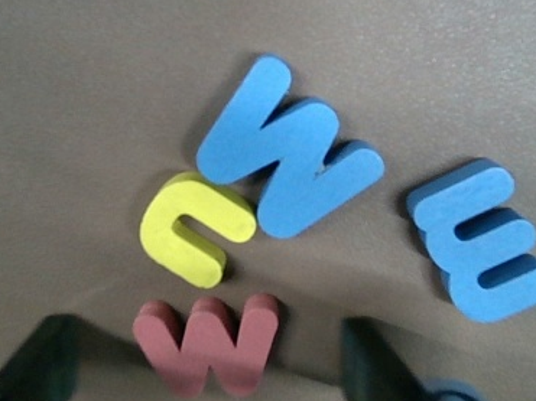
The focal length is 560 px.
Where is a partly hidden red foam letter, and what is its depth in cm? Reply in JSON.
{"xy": [181, 362], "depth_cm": 14.4}
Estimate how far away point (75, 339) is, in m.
0.150
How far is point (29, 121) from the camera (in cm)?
13.9
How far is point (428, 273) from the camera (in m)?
0.141
